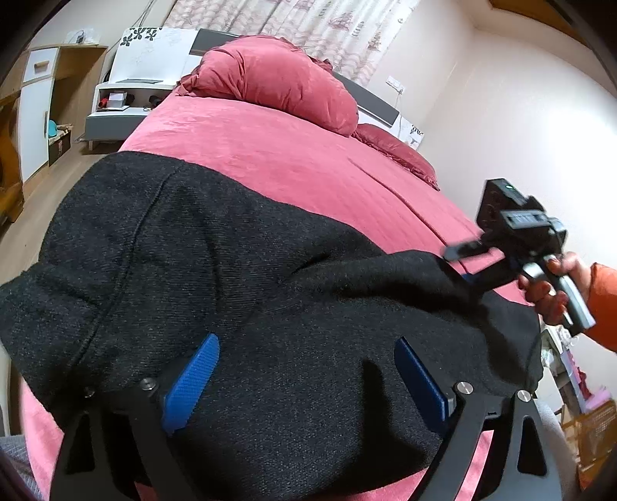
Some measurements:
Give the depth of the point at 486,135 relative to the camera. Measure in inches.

The point at 486,135 sits about 57.9 in away.

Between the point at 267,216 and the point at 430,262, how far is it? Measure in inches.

Around 6.1 in, point to point.

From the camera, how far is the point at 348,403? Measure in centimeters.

The depth is 11.0 cm.

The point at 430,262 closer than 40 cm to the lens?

yes

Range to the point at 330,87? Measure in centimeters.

Roughly 89.1 cm.

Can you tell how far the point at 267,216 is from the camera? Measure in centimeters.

I'd say 14.7 cm.

